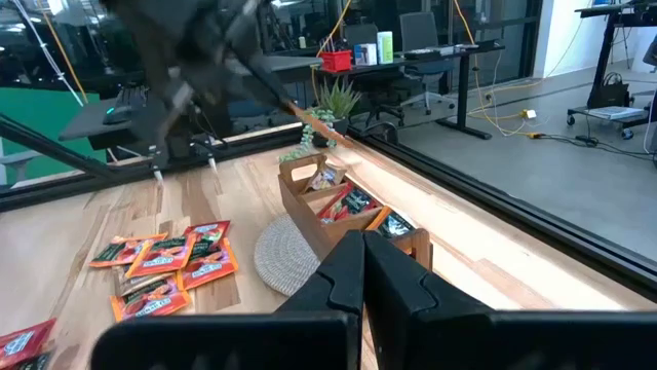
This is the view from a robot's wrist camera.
How far would the fingers have to move in a straight line to touch the wooden tray at (322, 234)?
Answer:
I estimate 23.3 cm.
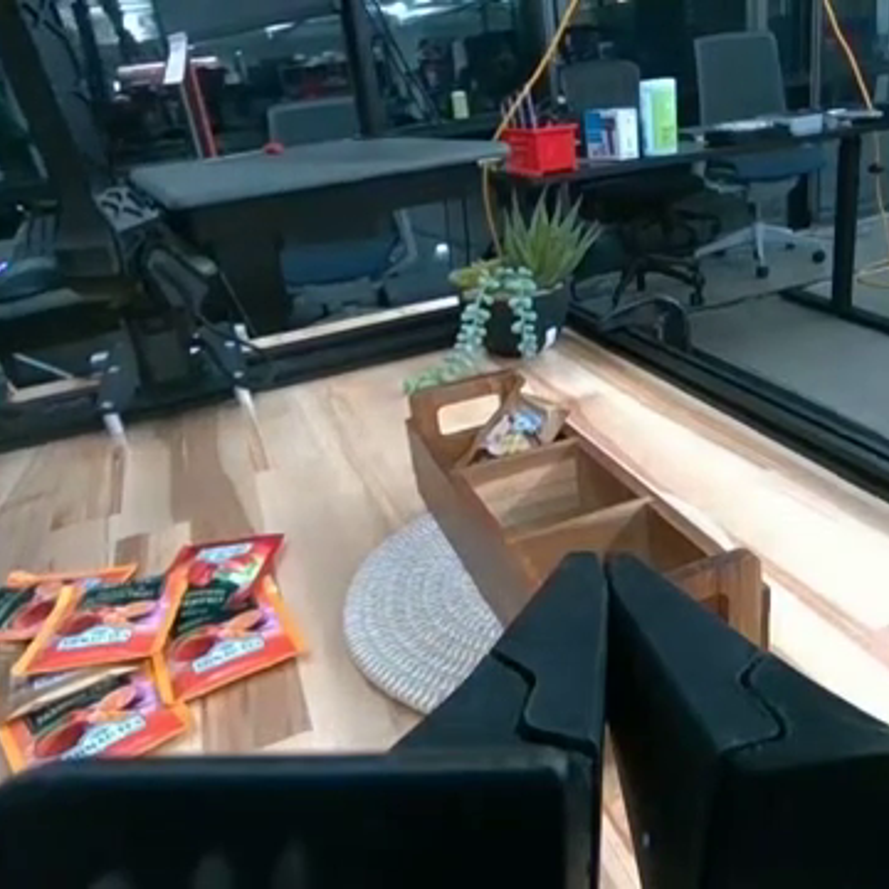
How far would the fingers have to move in a straight line to touch the wooden tray at (539, 505)?
Answer:
I estimate 30.9 cm.
